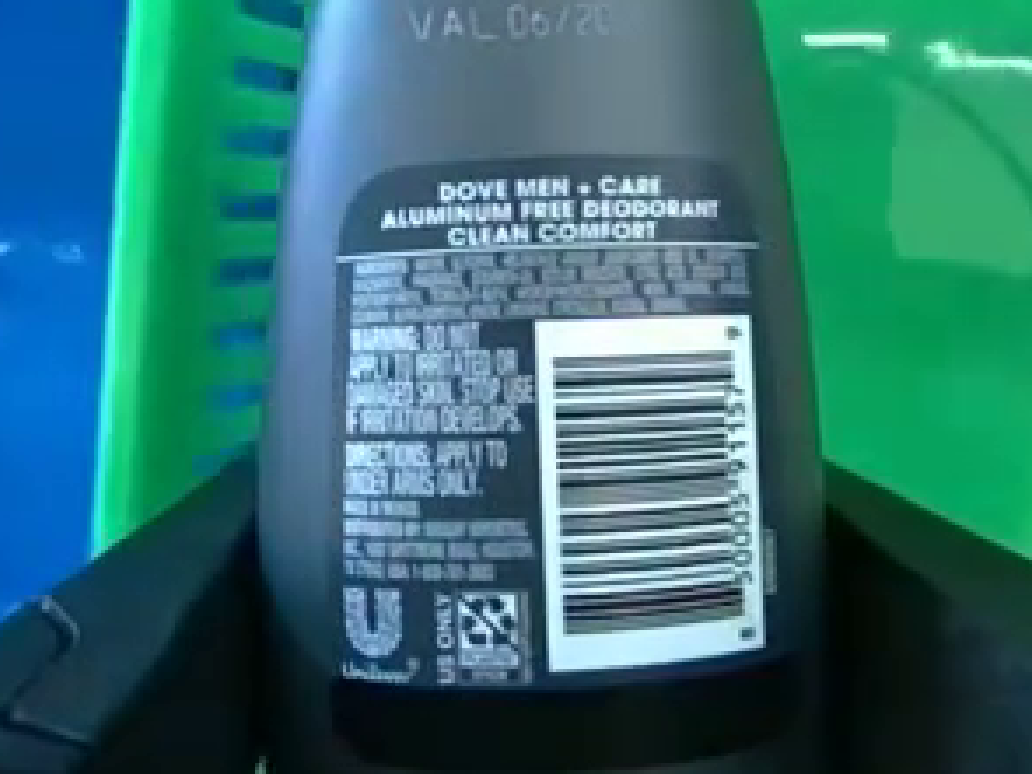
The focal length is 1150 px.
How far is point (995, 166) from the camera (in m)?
0.140
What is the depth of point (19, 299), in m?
0.182
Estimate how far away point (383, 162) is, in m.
0.080
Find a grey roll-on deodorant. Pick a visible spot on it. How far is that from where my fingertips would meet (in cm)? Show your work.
Where the fingertips would meet: pixel (549, 524), depth ≈ 10.9 cm
Grey roll-on deodorant: pixel (540, 446), depth ≈ 7.4 cm
Forward = object depth - fingertip depth = 7.4 - 10.9 = -3.5 cm
Right of the fingertips ≈ -0.4 cm
Down from the fingertips ≈ -1.1 cm
Total distance = √(forward² + right² + down²) = √((-3.5)² + (-0.4)² + (-1.1)²) = 3.7 cm
